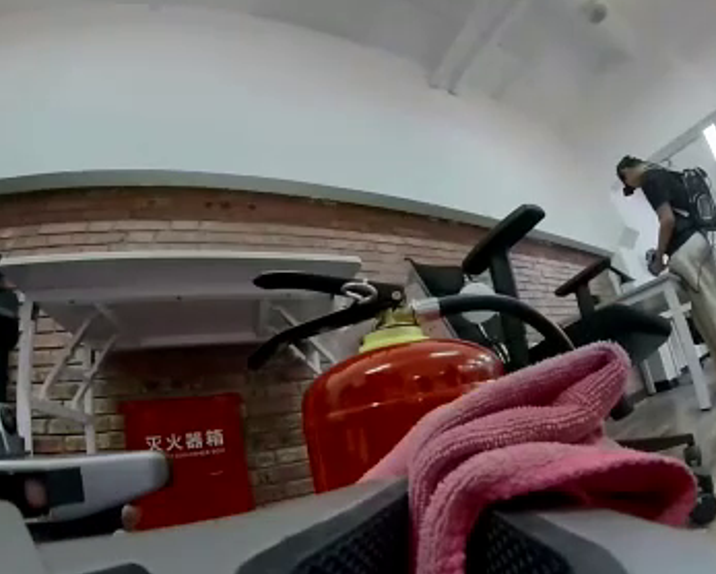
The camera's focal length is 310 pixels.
how far between the cloth at <496, 453> and the point at <471, 87>
About 3.26 m.
From the camera, how far is the extinguisher at <372, 399>?
About 0.14 m.
What's the distance from my viewpoint to the cloth at <496, 453>?
About 0.08 m.
Based on this photo, what's the distance between the point at <657, 488> and the extinguisher at <372, 399>?
About 0.12 m.
